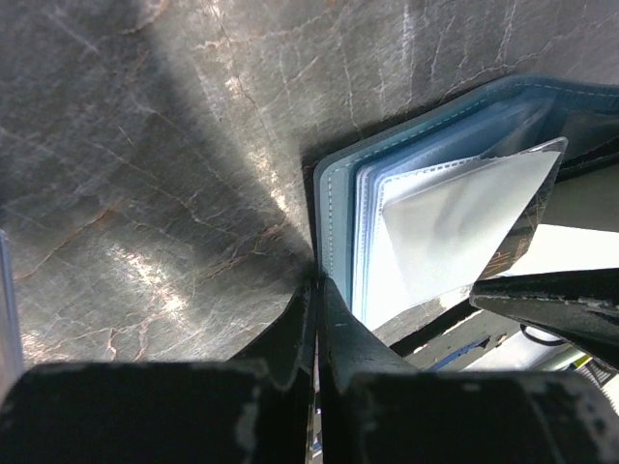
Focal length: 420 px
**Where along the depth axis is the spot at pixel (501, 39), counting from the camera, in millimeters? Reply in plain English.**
The estimated depth of the spot at pixel (501, 39) from the camera is 112 mm.

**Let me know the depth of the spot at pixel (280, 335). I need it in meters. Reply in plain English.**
The spot at pixel (280, 335) sits 0.092 m from the camera.

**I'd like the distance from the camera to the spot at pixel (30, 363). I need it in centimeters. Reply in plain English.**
From the viewpoint of this photo, the spot at pixel (30, 363) is 11.0 cm away.

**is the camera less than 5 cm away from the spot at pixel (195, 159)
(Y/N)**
N.

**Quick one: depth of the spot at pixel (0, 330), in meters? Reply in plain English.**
From the viewpoint of this photo, the spot at pixel (0, 330) is 0.098 m away.

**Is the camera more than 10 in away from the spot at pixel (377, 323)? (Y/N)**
N.

